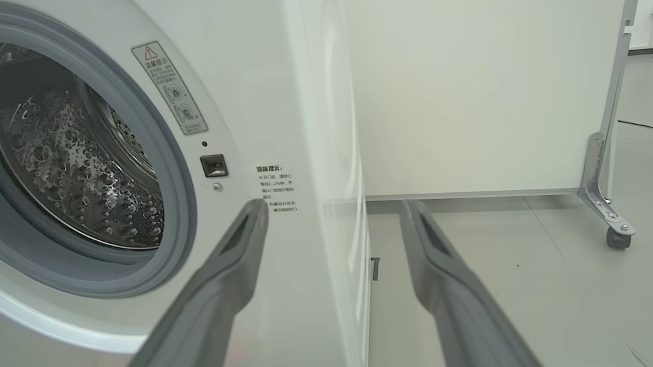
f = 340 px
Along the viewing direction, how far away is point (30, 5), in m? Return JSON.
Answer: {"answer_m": 0.263}
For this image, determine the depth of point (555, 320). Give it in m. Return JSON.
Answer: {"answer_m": 0.634}
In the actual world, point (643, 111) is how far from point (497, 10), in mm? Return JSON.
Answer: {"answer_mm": 1382}
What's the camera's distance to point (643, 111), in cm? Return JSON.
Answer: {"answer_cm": 158.2}
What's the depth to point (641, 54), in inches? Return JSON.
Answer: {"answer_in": 102.7}
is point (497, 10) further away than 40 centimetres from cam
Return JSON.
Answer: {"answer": true}
